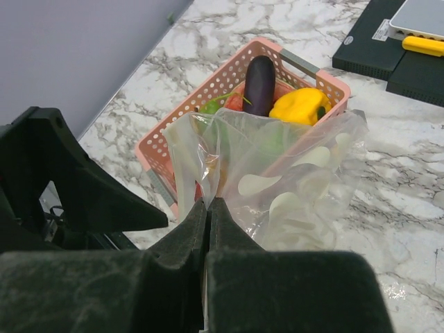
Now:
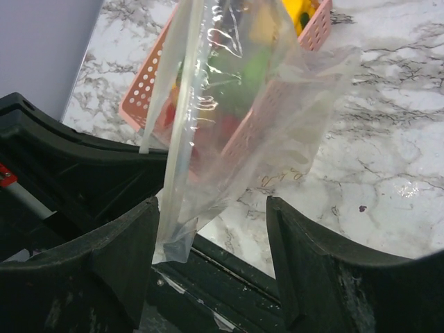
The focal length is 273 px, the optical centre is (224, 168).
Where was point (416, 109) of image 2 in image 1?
[410, 214]
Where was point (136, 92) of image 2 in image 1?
[155, 136]
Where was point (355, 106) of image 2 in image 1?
[354, 197]
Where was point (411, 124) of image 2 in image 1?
[404, 226]
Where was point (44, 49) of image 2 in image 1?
[83, 79]
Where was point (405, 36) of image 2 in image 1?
[405, 147]
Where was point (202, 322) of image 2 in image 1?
out of view
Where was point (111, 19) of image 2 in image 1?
[150, 70]
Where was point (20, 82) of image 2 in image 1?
[51, 101]
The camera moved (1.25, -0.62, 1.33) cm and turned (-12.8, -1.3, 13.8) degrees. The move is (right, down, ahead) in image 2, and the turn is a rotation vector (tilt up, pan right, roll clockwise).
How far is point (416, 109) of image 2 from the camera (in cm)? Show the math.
Match in image 1: (410, 214)
Lens distortion: small
With the camera's turn undone = (410, 214) rotated by (12.8, 1.3, -13.8) degrees = (419, 106)
Parallax in x = 419 − 416 = 3 px, too small to triangulate
Estimated depth ≈ 33.2 cm
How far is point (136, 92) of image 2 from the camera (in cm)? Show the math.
Match in image 1: (155, 136)
Lens distortion: small
With the camera's turn undone = (155, 136) rotated by (12.8, 1.3, -13.8) degrees = (145, 90)
Parallax in x = 145 − 136 = 9 px, too small to triangulate
Estimated depth ≈ 44.7 cm
